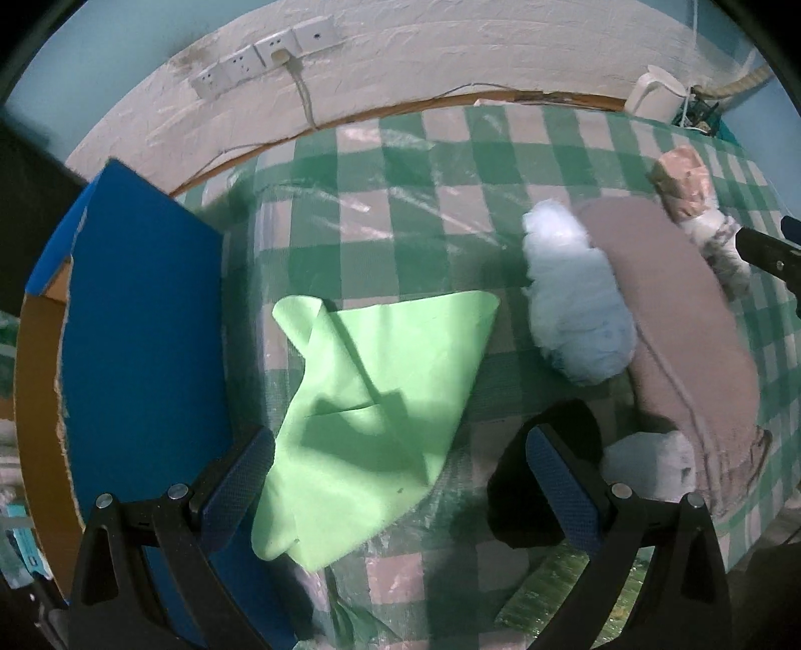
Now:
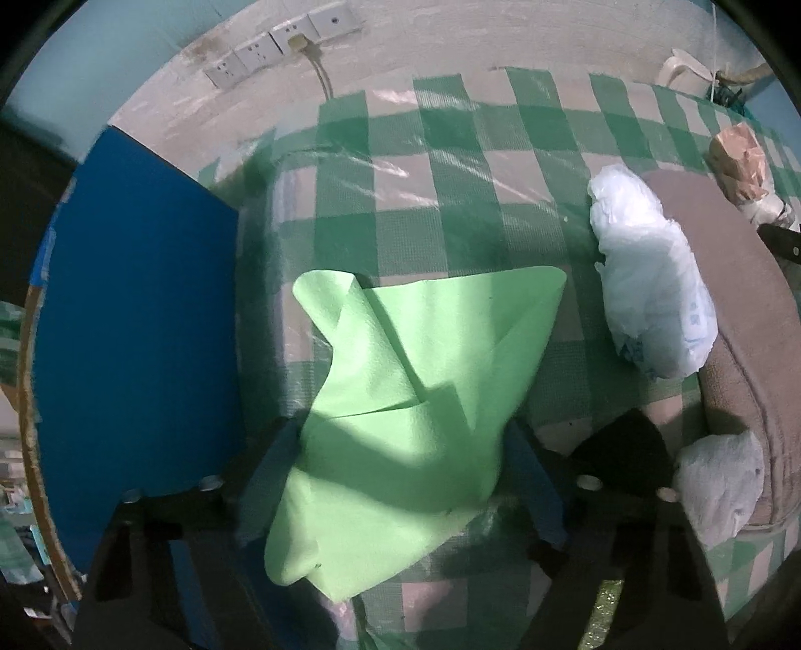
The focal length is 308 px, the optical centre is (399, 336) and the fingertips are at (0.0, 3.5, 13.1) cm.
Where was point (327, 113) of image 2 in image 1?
[302, 148]
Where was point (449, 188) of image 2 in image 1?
[403, 222]
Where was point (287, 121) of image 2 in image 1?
[267, 154]
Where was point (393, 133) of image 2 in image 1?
[359, 171]
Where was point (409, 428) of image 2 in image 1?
[366, 425]
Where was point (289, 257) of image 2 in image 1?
[268, 282]
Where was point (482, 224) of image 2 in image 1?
[430, 254]
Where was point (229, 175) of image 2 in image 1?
[214, 200]
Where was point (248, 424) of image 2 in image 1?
[233, 422]
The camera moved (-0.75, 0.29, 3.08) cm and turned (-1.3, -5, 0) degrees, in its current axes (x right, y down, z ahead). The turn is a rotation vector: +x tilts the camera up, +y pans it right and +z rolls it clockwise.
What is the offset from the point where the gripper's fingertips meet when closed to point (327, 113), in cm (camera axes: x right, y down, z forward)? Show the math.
Same point in image 1: (302, 148)
Lens distortion: too large to triangulate
Depth by eye ≈ 15.0 cm
Right of the camera ≈ -4.4 cm
Down from the camera ≈ -13.9 cm
From the fingertips = (right, down, depth) - fingertips = (-4.4, -13.9, 15.0) - (0.0, 3.5, 13.1) = (-4.4, -17.4, 1.9) cm
If I closed now, would that point be between the fingertips? no
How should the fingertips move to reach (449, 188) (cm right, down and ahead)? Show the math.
Same point in image 1: (403, 222)
Lens distortion: too large to triangulate
Depth by eye ≈ 14.0 cm
Right of the camera ≈ 2.5 cm
Down from the camera ≈ -7.4 cm
From the fingertips = (right, down, depth) - fingertips = (2.5, -7.4, 14.0) - (0.0, 3.5, 13.1) = (2.5, -10.9, 0.9) cm
If I closed now, would that point be between the fingertips? no
